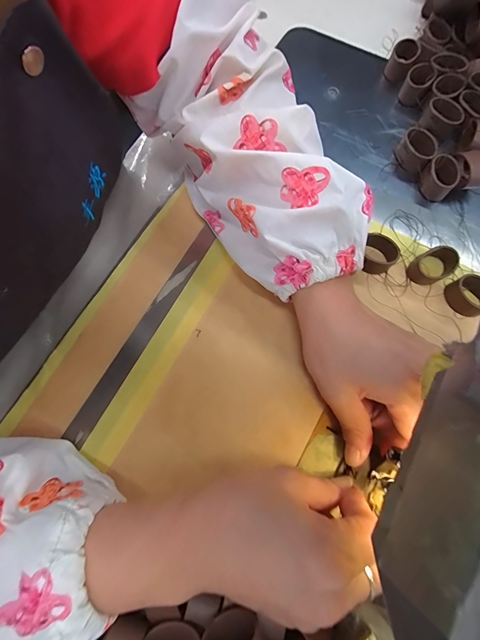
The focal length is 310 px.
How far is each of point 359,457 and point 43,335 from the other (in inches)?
9.65

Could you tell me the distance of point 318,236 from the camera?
18.4 centimetres

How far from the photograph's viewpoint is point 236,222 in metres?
0.222

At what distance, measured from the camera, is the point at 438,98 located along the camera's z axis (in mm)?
268

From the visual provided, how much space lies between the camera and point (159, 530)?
149 millimetres

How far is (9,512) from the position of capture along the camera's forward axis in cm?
15.4

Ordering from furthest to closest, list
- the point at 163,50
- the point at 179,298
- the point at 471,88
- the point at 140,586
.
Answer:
the point at 471,88, the point at 179,298, the point at 163,50, the point at 140,586

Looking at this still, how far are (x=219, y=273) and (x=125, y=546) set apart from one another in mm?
181

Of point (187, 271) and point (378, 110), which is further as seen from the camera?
point (378, 110)

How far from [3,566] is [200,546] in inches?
3.63

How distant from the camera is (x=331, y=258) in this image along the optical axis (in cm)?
18.8

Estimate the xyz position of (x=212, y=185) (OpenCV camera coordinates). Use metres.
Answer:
(-0.019, -0.094, 0.216)

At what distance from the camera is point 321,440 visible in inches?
8.48

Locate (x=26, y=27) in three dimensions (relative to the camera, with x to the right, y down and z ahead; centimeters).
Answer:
(-9.2, -12.6, 13.3)

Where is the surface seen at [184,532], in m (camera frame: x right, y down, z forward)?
(-0.027, 0.103, 0.148)

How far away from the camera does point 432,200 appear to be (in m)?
0.263

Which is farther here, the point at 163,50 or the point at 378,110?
the point at 378,110

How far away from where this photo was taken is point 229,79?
19.1 cm

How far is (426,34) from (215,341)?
36.3 centimetres

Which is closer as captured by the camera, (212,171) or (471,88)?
(212,171)

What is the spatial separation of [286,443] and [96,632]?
0.446ft

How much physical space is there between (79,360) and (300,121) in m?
0.225

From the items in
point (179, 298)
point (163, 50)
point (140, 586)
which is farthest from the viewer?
point (179, 298)
